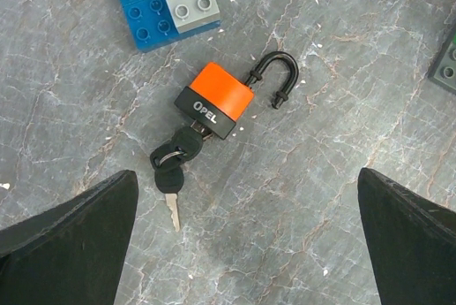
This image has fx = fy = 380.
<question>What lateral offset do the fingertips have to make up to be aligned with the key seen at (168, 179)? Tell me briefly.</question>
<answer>60 millimetres left, roughly.</answer>
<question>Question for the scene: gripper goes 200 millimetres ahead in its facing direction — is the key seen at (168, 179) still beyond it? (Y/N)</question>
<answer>N</answer>
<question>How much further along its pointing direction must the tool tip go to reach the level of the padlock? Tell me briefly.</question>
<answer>111 millimetres along the approach axis.</answer>
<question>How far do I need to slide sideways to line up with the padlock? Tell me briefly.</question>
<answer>23 millimetres left to line up with the padlock.</answer>
